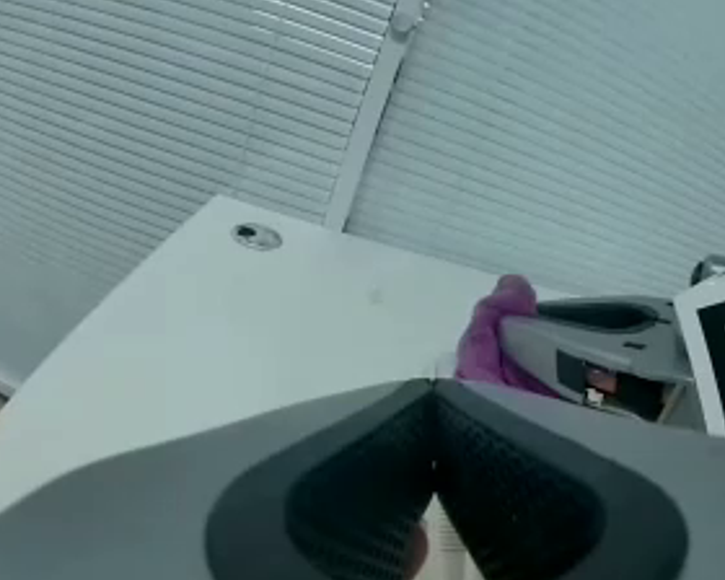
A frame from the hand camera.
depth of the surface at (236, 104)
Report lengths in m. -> 0.545 m or so.
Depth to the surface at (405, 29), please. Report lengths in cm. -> Roughly 45.0 cm.
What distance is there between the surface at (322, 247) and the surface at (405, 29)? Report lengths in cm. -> They're about 33.2 cm apart.
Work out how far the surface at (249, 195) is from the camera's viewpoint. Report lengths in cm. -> The camera is 61.9 cm from the surface at (249, 195).
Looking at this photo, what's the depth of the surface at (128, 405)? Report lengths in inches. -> Roughly 11.1 in.
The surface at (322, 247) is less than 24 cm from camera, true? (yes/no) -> No.
